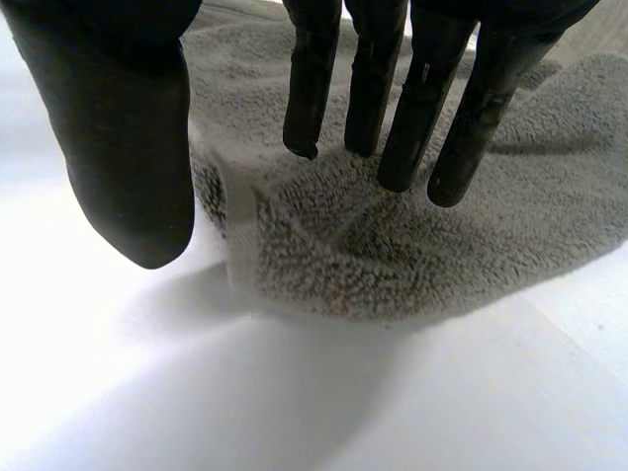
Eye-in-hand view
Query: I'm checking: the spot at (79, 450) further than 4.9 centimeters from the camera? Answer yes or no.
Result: Yes
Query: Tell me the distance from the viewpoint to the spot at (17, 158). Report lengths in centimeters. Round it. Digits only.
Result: 18
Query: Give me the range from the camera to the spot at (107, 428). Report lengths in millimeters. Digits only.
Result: 123
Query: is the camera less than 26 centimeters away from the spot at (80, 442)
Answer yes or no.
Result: Yes
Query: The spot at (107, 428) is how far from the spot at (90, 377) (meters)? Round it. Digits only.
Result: 0.02
